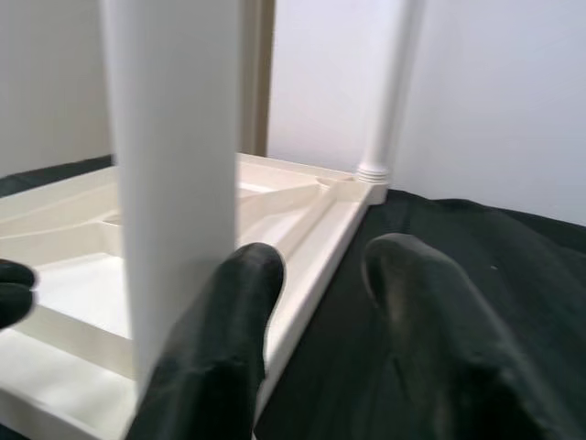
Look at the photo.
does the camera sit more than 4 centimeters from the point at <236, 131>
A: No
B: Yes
B: Yes

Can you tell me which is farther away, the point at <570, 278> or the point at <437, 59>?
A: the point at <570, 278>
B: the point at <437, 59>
B: the point at <437, 59>

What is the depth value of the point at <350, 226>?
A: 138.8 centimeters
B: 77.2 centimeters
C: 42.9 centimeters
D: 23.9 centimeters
C: 42.9 centimeters

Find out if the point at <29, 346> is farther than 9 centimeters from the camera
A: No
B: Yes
B: Yes

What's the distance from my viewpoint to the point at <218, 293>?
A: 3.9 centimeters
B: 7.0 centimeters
B: 7.0 centimeters

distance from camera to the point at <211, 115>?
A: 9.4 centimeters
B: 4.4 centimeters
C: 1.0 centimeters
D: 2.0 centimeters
A: 9.4 centimeters

